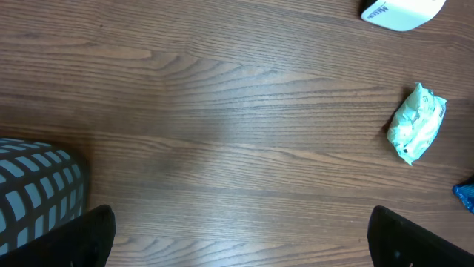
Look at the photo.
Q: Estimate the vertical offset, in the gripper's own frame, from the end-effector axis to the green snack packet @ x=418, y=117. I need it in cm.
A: down by 6.9
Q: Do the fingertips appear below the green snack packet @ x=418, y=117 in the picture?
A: yes
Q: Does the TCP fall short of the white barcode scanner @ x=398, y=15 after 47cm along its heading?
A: no
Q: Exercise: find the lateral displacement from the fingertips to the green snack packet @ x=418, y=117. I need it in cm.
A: right by 28.4
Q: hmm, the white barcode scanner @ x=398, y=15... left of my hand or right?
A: right
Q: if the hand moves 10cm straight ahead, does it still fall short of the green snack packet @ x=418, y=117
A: yes
